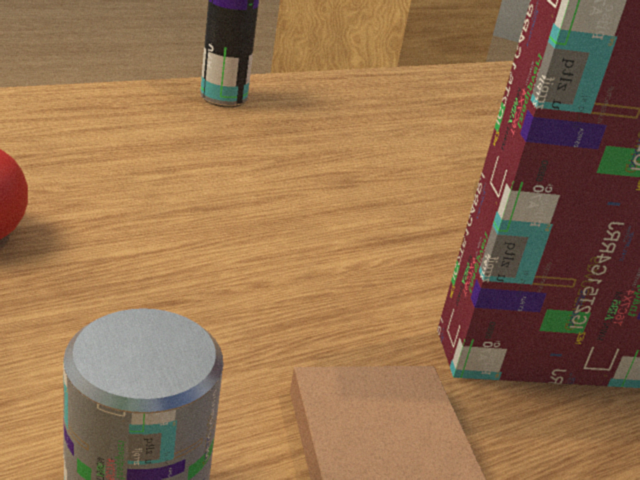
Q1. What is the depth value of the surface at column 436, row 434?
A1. 0.508 m.

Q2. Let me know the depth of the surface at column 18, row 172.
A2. 0.626 m.

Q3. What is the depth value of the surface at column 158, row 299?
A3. 0.617 m.

